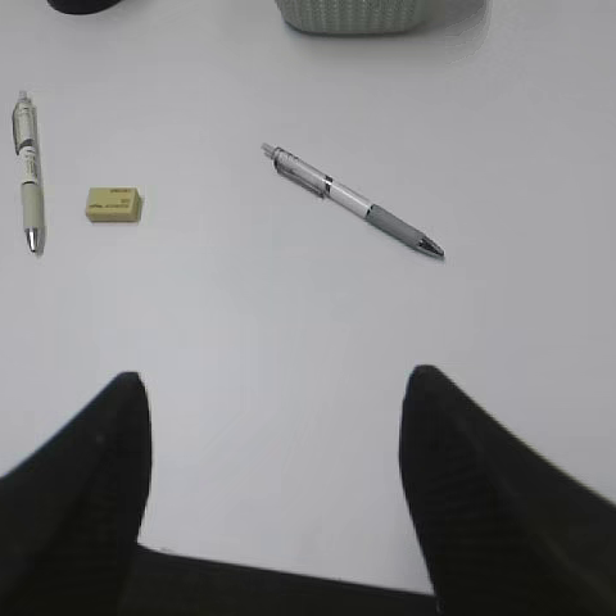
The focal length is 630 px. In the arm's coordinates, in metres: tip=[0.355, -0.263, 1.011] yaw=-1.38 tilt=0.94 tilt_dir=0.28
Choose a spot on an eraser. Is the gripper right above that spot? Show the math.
Eraser: at (108, 204)
Going straight down, the gripper lands at: (323, 551)
Error right in the image ≈ -0.132 m
Error up in the image ≈ 0.215 m
Image right, in the arm's axes = (cos(yaw), sin(yaw)) = (cos(-1.38), sin(-1.38)) = (0.190, -0.982)
Image up, in the arm's axes = (-sin(yaw), cos(yaw)) = (0.982, 0.190)
Move = error right · image right + error up · image up = -0.132 · (0.190, -0.982) + 0.215 · (0.982, 0.190) = (0.186, 0.170) m
Goal = tip + move = (0.355, -0.263) + (0.186, 0.170) = (0.541, -0.093) m
Distance to move = √(0.186² + 0.170²) = 0.252 m
Lined up (within 0.02 m)? 0.252 ≥ 0.02, so no
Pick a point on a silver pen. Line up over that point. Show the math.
Silver pen: at (290, 166)
Going straight down, the gripper lands at: (323, 551)
Error right in the image ≈ -0.010 m
Error up in the image ≈ 0.240 m
Image right, in the arm's axes = (cos(yaw), sin(yaw)) = (cos(-1.38), sin(-1.38)) = (0.190, -0.982)
Image up, in the arm's axes = (-sin(yaw), cos(yaw)) = (0.982, 0.190)
Move = error right · image right + error up · image up = -0.010 · (0.190, -0.982) + 0.240 · (0.982, 0.190) = (0.234, 0.055) m
Goal = tip + move = (0.355, -0.263) + (0.234, 0.055) = (0.589, -0.208) m
Distance to move = √(0.234² + 0.055²) = 0.240 m
Lined up to begin with (within 0.02 m)? 0.240 ≥ 0.02, so no
